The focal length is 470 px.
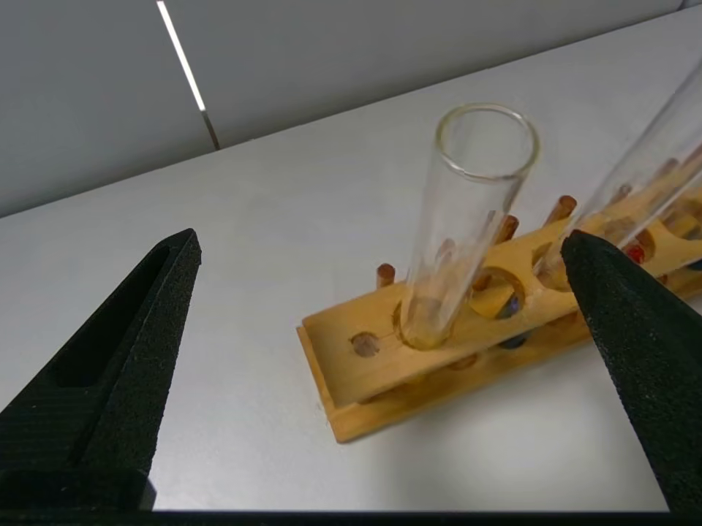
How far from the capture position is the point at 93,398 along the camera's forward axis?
0.07m

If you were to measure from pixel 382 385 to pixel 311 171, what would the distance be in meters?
0.20

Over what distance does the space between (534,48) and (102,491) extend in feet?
1.45

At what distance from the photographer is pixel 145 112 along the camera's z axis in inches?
12.55

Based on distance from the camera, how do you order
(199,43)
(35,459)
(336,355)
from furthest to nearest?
1. (199,43)
2. (336,355)
3. (35,459)

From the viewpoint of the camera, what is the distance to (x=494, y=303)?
18.7cm

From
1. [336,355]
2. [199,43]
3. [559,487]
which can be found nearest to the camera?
[336,355]

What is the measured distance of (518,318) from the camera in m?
0.18

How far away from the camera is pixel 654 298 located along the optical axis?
0.10m

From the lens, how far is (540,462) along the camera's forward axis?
23.3 centimetres

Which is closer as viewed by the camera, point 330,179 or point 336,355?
point 336,355

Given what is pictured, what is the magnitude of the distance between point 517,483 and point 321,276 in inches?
6.01

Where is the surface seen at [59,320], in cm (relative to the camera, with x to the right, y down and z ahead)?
(-17.8, 3.5, 28.3)

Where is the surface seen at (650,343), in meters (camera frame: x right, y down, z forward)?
(0.057, 0.015, 0.090)

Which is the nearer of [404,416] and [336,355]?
[336,355]

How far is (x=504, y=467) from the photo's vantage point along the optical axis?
0.23 m

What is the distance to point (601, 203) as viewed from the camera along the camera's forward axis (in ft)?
0.49

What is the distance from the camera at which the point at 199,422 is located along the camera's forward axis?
250 mm

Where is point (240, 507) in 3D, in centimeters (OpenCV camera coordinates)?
(-5.4, 11.9, 22.9)

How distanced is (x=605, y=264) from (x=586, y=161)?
25.3 cm

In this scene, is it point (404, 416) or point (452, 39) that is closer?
point (404, 416)

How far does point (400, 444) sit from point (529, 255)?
0.386ft

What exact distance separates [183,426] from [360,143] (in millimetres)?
220
